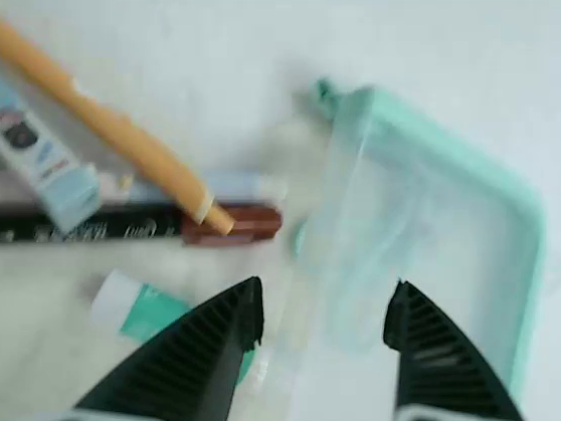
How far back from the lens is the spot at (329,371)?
Maybe 19.0 centimeters.
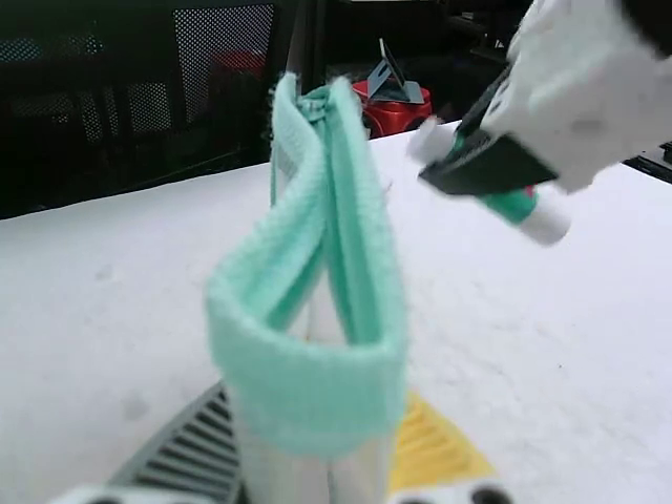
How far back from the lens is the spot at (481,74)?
Maybe 177.1 centimeters.
